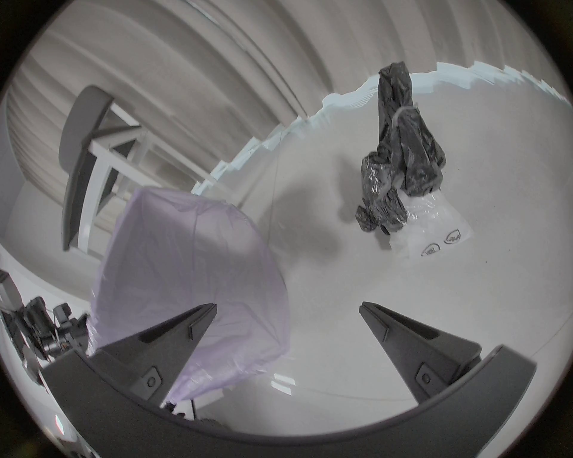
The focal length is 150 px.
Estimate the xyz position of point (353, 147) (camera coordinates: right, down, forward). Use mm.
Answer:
(153, -183, 306)

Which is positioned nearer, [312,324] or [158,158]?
[312,324]

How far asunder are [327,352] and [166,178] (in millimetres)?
1030

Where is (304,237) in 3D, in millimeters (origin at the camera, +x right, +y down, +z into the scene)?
(35, 15, 286)

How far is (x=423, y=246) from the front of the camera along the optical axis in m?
0.139

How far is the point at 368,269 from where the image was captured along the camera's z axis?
0.198 meters

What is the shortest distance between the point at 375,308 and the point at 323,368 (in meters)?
0.177

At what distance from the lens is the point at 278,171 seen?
43.0cm

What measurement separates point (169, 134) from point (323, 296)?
860mm

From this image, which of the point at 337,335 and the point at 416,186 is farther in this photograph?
the point at 337,335

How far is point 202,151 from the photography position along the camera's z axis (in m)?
0.666

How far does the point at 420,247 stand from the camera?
0.461 ft

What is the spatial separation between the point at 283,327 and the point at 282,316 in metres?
0.020

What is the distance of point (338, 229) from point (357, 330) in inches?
6.17

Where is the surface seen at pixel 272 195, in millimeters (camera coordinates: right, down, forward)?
(-35, -87, 395)

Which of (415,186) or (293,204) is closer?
(415,186)

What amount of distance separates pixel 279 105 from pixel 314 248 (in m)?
0.448

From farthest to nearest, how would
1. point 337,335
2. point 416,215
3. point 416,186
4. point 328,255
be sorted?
point 328,255 > point 337,335 > point 416,215 > point 416,186

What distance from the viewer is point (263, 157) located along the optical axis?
0.528 meters

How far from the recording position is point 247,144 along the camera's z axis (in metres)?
0.629

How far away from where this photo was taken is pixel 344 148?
32.1 cm

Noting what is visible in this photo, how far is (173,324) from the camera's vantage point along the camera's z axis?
0.054 meters

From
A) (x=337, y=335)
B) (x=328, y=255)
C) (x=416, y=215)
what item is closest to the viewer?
(x=416, y=215)
